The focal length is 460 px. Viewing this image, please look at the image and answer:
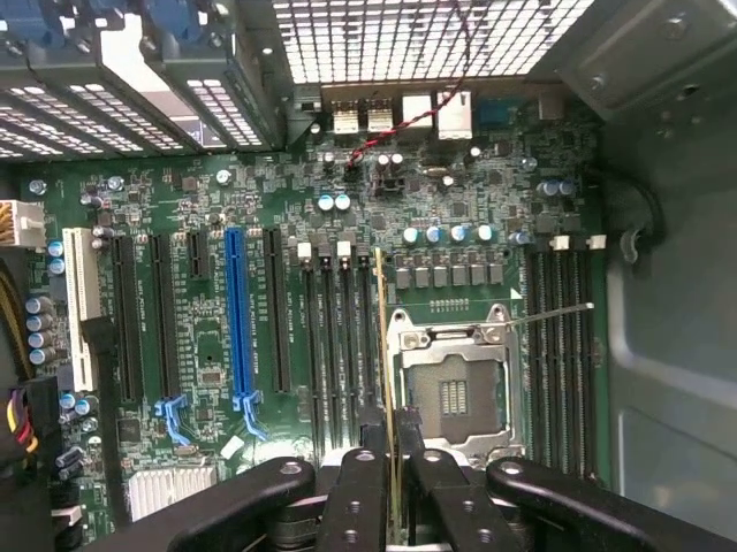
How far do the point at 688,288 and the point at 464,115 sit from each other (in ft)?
0.429

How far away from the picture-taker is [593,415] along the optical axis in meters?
0.257

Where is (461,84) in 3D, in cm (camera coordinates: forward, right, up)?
(22.0, 4.6, 9.6)

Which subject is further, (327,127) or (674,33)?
(327,127)

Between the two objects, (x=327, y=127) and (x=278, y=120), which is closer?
(x=278, y=120)

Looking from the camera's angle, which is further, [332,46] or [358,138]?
[358,138]

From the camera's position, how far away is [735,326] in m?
0.178

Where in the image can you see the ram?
[382, 344]

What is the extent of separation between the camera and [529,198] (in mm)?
256

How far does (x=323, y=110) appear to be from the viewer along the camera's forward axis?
9.60 inches

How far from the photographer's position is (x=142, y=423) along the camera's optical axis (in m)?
0.250

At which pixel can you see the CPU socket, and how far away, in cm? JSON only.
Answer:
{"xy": [454, 397], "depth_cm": 25.5}

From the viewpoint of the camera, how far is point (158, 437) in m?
0.251

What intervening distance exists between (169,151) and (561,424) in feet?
0.867

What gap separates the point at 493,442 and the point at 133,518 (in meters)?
0.200

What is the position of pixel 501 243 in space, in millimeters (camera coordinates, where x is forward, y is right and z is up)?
(256, 76, 22)

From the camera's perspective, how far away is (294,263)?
0.823 ft

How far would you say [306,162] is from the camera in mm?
251

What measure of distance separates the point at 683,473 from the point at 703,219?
118 mm
